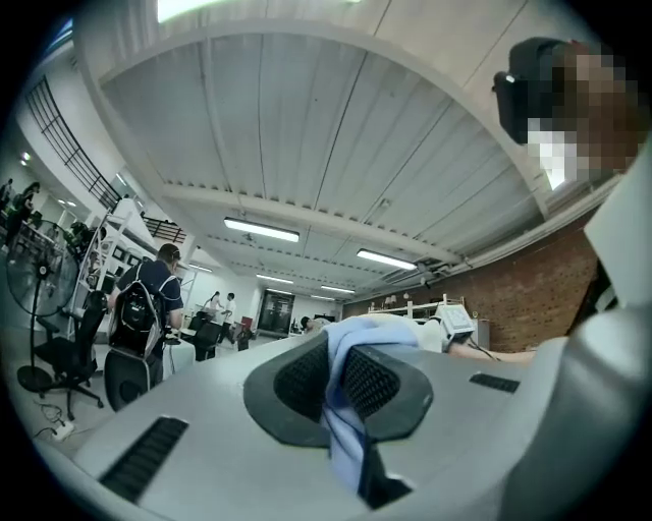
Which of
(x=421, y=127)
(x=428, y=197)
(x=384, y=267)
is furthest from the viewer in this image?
(x=384, y=267)

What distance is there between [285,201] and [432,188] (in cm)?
188.7

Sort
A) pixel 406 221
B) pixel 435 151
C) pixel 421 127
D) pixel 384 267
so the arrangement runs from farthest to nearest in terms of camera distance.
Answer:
1. pixel 384 267
2. pixel 406 221
3. pixel 435 151
4. pixel 421 127

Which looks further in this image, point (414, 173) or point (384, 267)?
point (384, 267)

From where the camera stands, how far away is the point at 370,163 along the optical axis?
1.36 metres

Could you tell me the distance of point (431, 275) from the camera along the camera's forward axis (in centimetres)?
309.9

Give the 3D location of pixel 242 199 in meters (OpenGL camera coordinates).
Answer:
(-1.215, 0.833, -1.943)

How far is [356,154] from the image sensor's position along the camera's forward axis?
1.29 meters

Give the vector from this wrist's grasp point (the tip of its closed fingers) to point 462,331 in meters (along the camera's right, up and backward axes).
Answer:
(0.246, -0.086, -0.111)

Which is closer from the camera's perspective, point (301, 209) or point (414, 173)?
point (414, 173)

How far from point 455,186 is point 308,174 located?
1696mm

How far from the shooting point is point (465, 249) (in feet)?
8.14

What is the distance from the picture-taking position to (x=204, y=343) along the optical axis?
6.515 feet

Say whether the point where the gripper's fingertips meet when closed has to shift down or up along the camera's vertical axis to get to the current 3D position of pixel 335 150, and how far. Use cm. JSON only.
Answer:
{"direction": "up", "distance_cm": 108.2}

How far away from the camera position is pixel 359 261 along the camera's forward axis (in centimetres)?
368.9

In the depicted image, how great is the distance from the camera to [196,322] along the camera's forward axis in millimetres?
2413

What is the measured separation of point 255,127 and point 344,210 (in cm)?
144.8

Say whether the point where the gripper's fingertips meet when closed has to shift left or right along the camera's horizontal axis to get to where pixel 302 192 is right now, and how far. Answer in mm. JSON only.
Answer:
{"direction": "left", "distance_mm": 346}

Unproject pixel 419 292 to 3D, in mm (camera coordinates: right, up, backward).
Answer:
(2388, -905, -3650)

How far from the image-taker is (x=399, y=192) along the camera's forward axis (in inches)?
64.39

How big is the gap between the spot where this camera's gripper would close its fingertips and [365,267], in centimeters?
400.1

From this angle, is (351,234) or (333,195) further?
(351,234)

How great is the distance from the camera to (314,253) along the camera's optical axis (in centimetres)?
364.6

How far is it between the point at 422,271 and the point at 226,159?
12.865 feet

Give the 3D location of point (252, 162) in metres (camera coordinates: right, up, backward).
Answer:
(-0.862, 1.089, -1.464)

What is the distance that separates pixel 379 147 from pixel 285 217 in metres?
1.47

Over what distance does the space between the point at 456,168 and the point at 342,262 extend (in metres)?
3.05
